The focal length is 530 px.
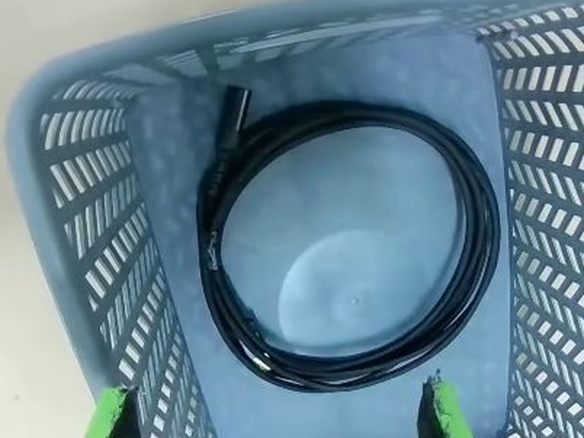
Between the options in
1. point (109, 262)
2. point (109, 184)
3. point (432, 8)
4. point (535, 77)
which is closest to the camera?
point (432, 8)

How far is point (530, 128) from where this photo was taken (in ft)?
0.818

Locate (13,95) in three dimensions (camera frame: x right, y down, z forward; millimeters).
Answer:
(-146, -67, 246)

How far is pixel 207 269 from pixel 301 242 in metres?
0.053

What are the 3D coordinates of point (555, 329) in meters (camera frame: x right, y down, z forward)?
(0.147, 0.060, 0.263)

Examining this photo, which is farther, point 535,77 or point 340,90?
point 340,90

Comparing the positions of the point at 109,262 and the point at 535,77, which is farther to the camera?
the point at 535,77

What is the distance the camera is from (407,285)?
0.298m

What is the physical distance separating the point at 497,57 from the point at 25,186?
0.783 ft

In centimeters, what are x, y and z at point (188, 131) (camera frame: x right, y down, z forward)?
(-5.2, -4.4, 25.9)

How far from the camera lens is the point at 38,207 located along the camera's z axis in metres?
0.141

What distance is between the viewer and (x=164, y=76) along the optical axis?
0.214 meters

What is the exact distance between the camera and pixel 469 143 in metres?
0.280

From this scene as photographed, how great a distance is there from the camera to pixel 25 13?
23.6 cm

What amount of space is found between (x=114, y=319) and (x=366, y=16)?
0.133m

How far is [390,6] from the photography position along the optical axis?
142 millimetres

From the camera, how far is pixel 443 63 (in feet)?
0.874

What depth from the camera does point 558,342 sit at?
26.2 cm

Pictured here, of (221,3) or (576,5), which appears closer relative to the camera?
(576,5)

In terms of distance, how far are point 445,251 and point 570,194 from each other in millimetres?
85

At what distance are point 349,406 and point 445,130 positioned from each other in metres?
0.177

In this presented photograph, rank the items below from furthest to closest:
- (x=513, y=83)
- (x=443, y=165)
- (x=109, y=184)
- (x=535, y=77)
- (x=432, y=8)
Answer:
(x=443, y=165) → (x=513, y=83) → (x=535, y=77) → (x=109, y=184) → (x=432, y=8)

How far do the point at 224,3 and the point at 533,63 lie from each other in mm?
156
